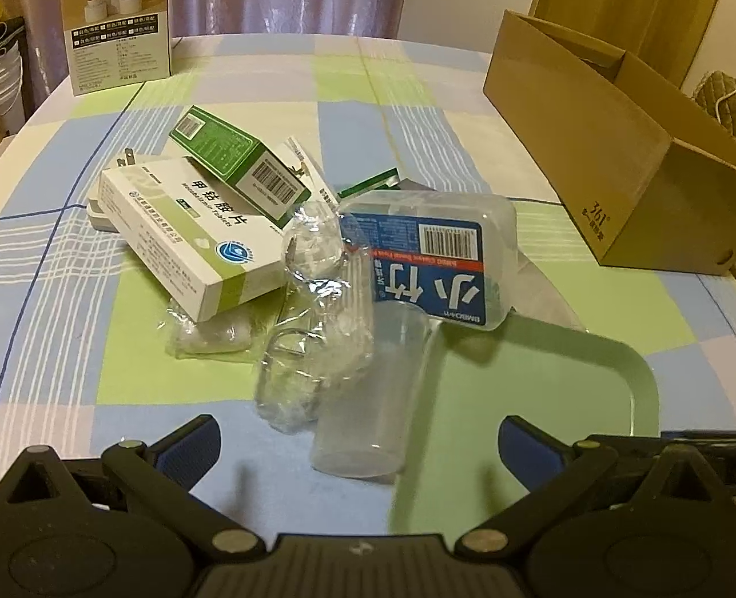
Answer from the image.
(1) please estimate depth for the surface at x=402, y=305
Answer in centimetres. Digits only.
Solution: 20
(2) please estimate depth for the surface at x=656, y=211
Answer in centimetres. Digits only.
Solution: 28
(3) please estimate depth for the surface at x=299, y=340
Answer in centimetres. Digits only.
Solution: 19
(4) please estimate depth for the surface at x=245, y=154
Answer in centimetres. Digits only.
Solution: 22
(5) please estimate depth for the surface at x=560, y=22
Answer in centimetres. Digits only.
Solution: 63
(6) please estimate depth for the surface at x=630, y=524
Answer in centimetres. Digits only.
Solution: 5
